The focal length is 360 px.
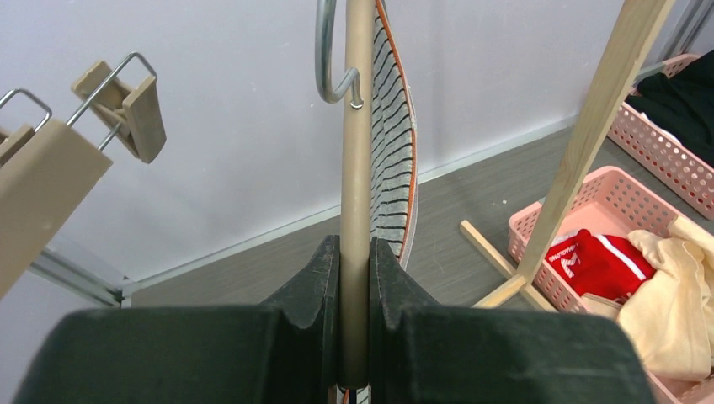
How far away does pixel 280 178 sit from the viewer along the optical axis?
25.00 inches

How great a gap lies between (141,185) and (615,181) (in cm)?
74.9

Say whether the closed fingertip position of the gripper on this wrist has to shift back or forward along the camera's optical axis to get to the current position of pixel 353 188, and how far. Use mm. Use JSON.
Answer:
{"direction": "back", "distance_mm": 27}

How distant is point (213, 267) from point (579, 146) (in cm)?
62.0

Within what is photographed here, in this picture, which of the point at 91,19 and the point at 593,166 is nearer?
the point at 91,19

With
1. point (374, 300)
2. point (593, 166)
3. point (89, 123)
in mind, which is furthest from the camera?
point (593, 166)

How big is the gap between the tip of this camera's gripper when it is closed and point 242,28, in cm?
39.5

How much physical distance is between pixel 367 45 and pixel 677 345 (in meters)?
0.565

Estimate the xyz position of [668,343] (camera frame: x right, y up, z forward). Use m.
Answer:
(0.395, -0.177, 0.457)

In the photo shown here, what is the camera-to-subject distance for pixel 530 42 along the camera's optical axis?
60.1cm

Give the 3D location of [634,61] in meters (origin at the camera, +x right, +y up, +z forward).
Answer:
(0.190, 0.098, 0.247)

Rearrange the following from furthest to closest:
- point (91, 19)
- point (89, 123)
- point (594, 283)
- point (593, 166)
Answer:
point (593, 166) > point (594, 283) > point (89, 123) > point (91, 19)

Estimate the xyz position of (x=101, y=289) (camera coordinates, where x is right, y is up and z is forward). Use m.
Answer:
(-0.478, -0.161, 0.674)

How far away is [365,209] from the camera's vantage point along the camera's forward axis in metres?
0.123

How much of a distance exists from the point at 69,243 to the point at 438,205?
0.636 meters

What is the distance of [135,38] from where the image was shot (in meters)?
0.409

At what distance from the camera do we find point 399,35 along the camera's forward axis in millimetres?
514

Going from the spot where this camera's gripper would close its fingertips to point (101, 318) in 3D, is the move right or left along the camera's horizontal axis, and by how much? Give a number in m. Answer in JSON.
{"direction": "left", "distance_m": 0.021}

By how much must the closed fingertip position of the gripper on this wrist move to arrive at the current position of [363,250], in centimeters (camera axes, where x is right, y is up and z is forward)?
(0.5, 0.3, -3.0)

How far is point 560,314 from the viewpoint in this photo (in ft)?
0.111

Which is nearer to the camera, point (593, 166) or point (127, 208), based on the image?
point (127, 208)

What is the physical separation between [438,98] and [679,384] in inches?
20.42

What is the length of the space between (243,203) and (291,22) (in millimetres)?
323

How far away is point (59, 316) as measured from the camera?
1.926 feet

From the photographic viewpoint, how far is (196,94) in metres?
0.480

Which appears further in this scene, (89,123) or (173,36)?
(89,123)

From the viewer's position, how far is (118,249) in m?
0.633
